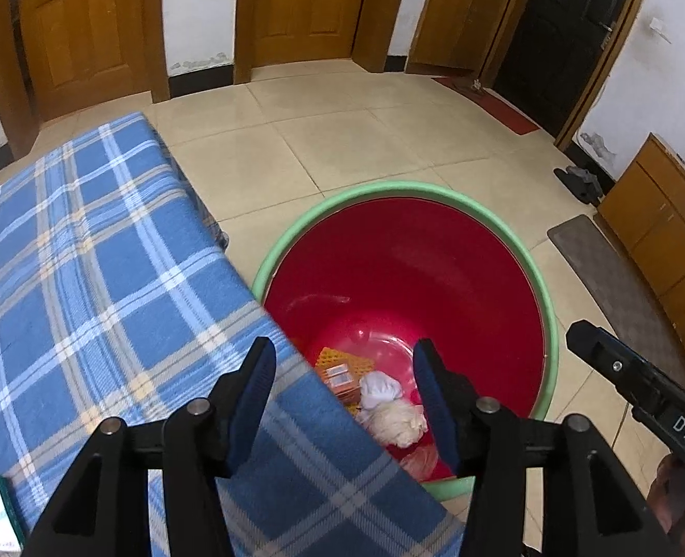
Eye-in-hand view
Looking at the point at (355, 351) and the point at (406, 402), the one further back is the point at (355, 351).
The depth of the point at (567, 196) is 1.34 metres.
Along the camera's viewing axis, the point at (151, 62) is 1.05 metres out.
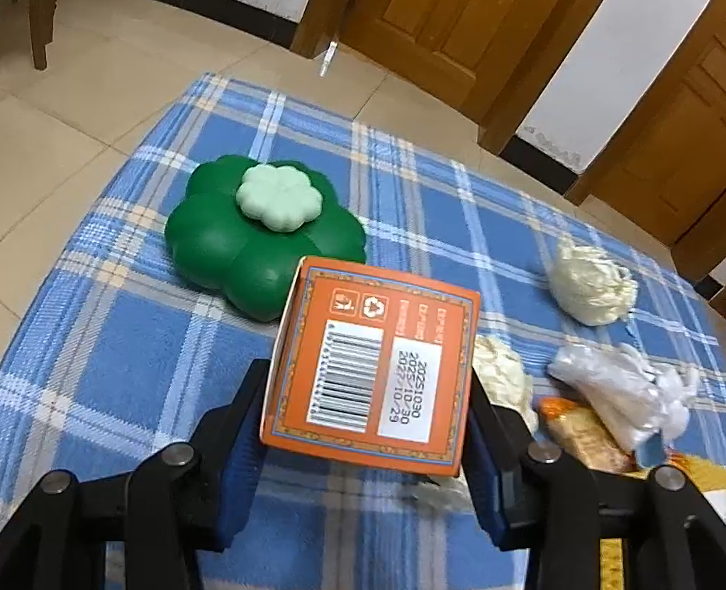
Looking at the point at (176, 64) and the point at (353, 544), the one further back is the point at (176, 64).
The depth of the point at (499, 470) is 0.07 metres.
Along the camera's viewing axis, the point at (27, 115) is 0.87 metres out.
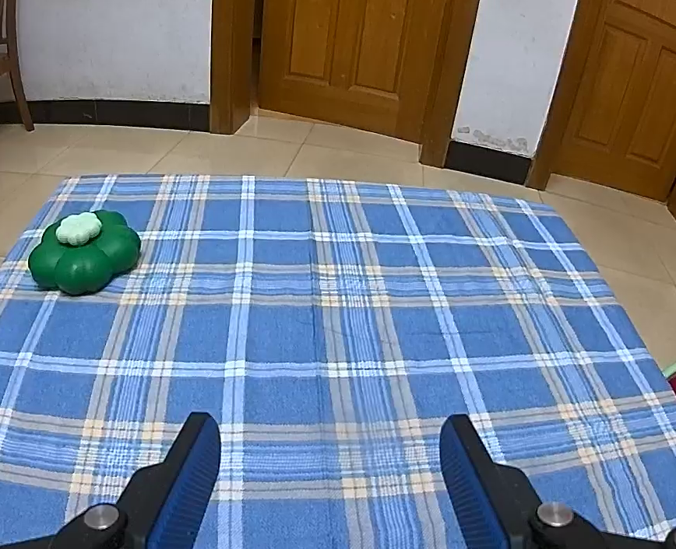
Looking at the point at (311, 474) and the point at (180, 141), the one further back is the point at (180, 141).
The depth of the point at (32, 279) is 0.34 metres.
Along the camera's viewing axis, the point at (162, 169) is 1.66 metres out.
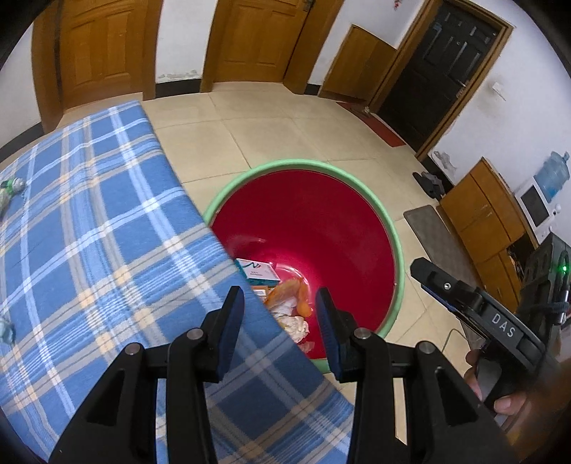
Looking at the point at (369, 300) and the point at (204, 172), the one further back is the point at (204, 172).
The depth of the point at (292, 281) is 0.41 metres.
Along the camera's viewing axis, the point at (186, 86) is 1.23 metres out.
